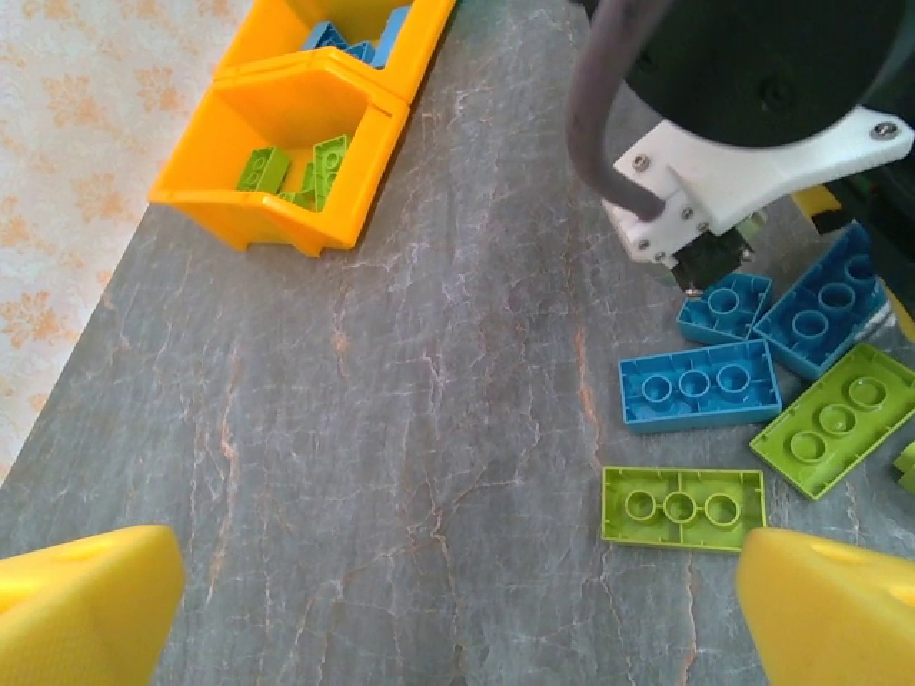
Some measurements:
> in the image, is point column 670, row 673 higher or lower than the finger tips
In the image, point column 670, row 673 appears lower than the finger tips.
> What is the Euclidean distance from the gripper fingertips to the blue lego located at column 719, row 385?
About 19 cm.
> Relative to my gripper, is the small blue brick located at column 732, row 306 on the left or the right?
From what I can see, right.
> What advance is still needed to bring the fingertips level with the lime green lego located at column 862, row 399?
Estimated 13 cm.
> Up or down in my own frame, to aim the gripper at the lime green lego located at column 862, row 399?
It's down.
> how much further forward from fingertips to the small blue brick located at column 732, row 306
That'd be 18 cm.
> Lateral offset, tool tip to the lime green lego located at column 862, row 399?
Approximately 17 cm to the right.
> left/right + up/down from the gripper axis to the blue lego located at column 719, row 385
Move the gripper 11 cm to the right and 5 cm down.
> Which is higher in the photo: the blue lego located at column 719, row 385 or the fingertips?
The blue lego located at column 719, row 385 is higher in the photo.
